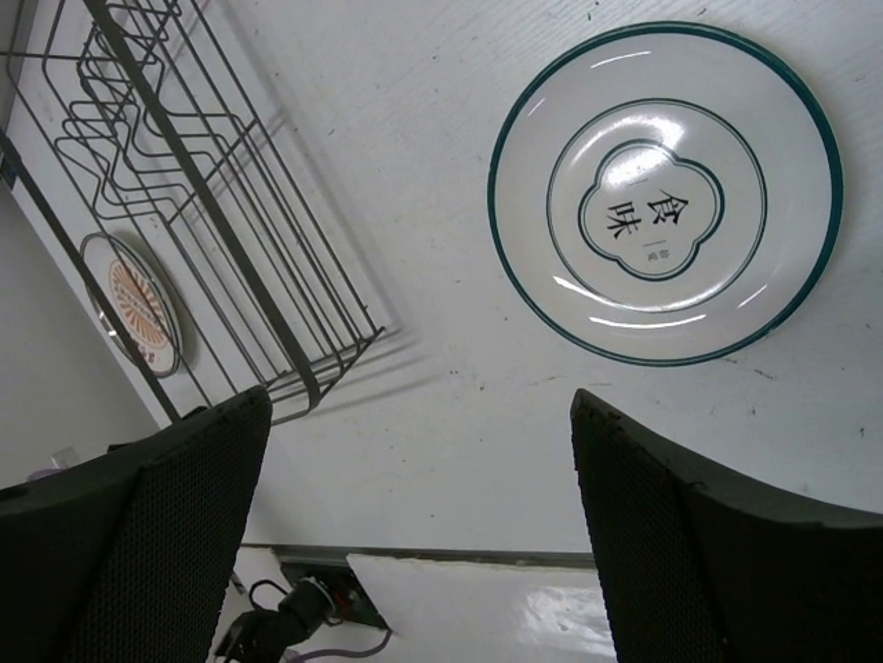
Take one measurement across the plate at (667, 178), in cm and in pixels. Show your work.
True size ≈ 18.5 cm
Opposite edges: (489, 194), (842, 194)
Size in pixels = 842 − 489 = 353 px
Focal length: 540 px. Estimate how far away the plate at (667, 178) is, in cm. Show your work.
Depth = focal length × true size ÷ size in pixels = 540 × 18.5 ÷ 353 = 28.3 cm
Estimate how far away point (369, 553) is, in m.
0.659
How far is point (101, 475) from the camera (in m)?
0.085
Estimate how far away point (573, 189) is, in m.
0.315
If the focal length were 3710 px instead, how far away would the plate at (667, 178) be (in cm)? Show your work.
Depth = focal length × true size ÷ size in pixels = 3710 × 18.5 ÷ 353 = 194.4 cm
